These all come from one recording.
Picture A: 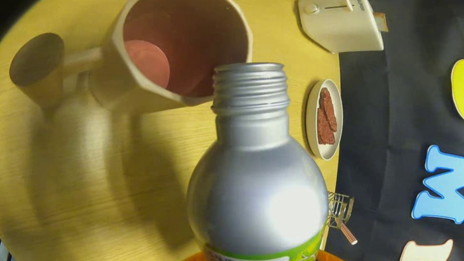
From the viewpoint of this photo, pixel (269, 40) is 323 mm away.
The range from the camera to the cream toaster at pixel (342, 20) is 323 mm.
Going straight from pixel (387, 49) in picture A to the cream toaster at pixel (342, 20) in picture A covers 421 mm.
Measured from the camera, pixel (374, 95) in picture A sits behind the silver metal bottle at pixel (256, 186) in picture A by 539 mm.
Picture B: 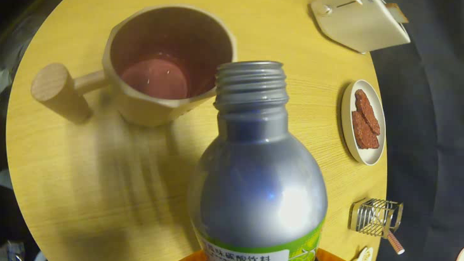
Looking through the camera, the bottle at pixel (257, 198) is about 67 mm away.
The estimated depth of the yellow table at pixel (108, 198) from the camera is 172 mm.
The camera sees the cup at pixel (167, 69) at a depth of 207 mm.
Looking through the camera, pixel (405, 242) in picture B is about 457 mm away.
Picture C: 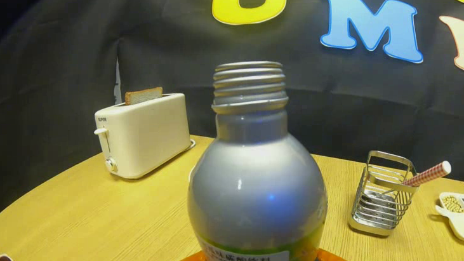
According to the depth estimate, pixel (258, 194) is 65 mm from the camera.
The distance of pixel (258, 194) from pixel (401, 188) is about 208 mm.
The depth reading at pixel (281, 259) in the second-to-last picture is 69 mm.
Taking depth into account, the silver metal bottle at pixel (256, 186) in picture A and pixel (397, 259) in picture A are 973 mm apart.
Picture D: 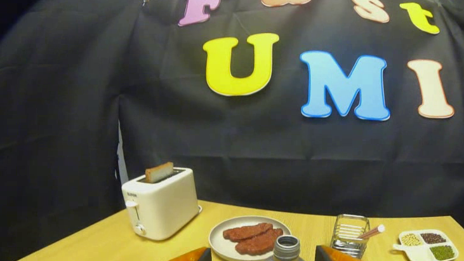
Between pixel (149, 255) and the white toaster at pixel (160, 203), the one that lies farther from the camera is the white toaster at pixel (160, 203).
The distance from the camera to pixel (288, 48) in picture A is 365 mm.
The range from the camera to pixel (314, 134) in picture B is 315 mm.
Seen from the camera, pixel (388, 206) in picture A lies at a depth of 565 mm.
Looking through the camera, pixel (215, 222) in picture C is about 67 mm away.
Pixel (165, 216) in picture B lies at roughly 190 mm from the camera.
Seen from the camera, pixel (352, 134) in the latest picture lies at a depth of 596 mm.
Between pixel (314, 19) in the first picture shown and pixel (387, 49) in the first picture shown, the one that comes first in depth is pixel (314, 19) in the first picture shown.
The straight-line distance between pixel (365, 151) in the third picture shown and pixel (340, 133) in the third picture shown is 95 mm.
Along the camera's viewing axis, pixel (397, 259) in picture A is 488 mm out.
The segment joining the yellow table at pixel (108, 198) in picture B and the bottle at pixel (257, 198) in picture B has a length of 177 mm.
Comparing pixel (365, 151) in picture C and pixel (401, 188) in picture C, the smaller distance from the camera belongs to pixel (401, 188) in picture C.
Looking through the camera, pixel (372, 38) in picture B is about 348 mm away.
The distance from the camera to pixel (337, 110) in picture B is 354 mm.
